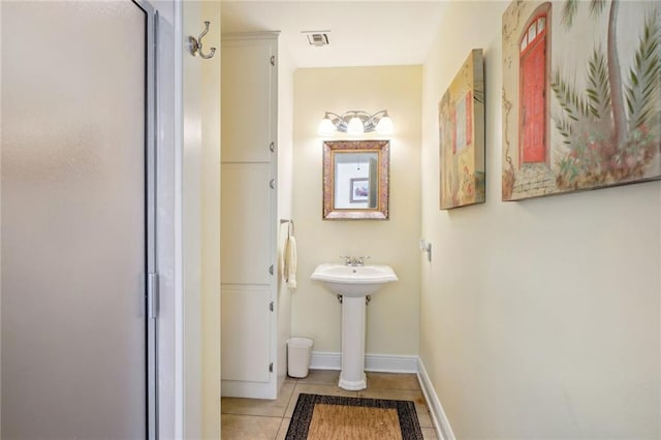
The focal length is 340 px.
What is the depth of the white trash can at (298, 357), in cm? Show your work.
Opposite edges: (300, 337), (300, 378)
True size: about 33.3 cm
Size in pixels = 378 - 337 = 41 px
Distance from the camera = focal length * true size / size in pixels = 340 * 33.3 / 41 = 276.1 cm
